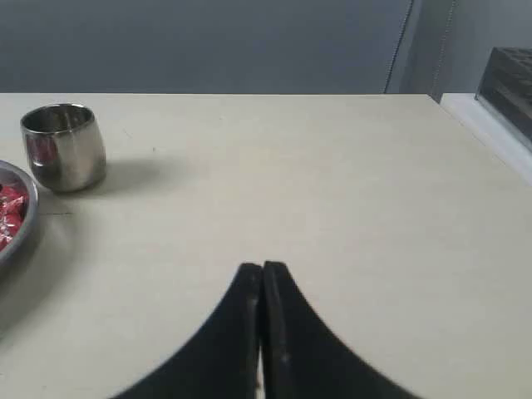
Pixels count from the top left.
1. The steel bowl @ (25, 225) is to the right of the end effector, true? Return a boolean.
False
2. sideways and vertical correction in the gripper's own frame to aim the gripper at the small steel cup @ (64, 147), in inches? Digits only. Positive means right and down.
-7.5, 1.4
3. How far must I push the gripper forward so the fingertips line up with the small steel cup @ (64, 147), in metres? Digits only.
0.286
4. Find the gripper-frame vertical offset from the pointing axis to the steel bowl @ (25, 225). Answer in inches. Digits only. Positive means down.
3.0
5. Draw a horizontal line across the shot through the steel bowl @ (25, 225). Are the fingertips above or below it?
Below
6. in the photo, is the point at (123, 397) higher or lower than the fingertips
Lower
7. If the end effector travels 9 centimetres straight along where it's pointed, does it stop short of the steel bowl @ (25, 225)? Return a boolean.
True
